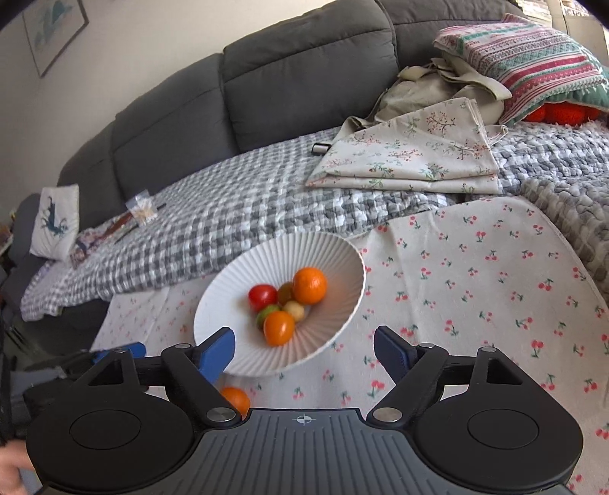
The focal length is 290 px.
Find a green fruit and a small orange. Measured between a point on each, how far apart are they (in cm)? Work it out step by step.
Green fruit: pixel (271, 308), depth ≈ 32.0 cm
Small orange: pixel (309, 288), depth ≈ 30.5 cm
Difference in the image plane ≈ 5.0 cm
Depth difference = 32.0 − 30.5 = 1.5 cm
Distance = √(difference in the image plane² + depth difference²) = √(5.0² + 1.5²) = 5.2 cm
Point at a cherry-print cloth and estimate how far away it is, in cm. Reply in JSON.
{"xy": [464, 277], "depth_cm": 27.9}
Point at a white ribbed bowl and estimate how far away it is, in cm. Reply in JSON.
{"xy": [273, 262], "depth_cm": 39.5}
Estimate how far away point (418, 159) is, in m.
0.420
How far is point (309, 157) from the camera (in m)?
0.623
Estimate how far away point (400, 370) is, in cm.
9.7
